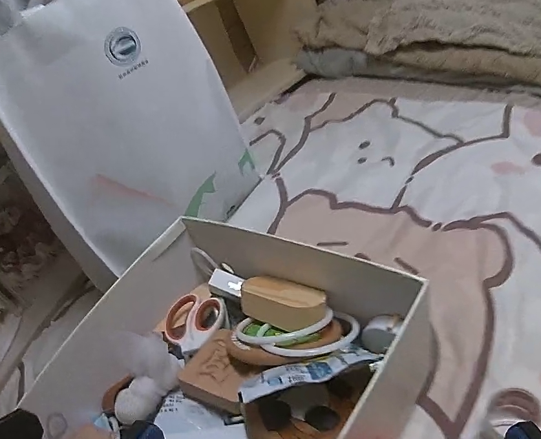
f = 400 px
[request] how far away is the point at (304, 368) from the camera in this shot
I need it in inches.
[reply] 10.0 in
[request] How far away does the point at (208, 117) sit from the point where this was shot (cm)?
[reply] 51.1 cm
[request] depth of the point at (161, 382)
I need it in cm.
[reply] 30.2 cm
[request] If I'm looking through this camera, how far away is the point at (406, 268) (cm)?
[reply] 39.9 cm
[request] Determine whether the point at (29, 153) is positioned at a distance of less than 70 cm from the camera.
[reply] Yes
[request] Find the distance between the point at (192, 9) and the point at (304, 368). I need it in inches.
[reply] 26.8 in
